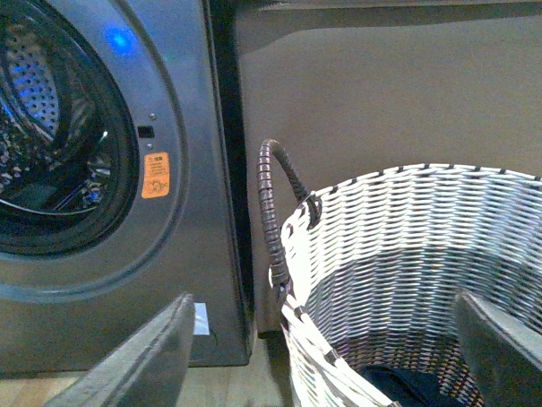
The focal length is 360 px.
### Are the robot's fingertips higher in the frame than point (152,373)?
Yes.

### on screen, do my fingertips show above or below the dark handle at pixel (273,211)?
In the 2D image, the fingertips are below the dark handle at pixel (273,211).

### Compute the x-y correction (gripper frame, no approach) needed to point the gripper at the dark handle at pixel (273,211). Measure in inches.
It's 0.6 in left and 1.4 in down.

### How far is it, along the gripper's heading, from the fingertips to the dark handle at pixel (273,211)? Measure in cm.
11.7 cm more.

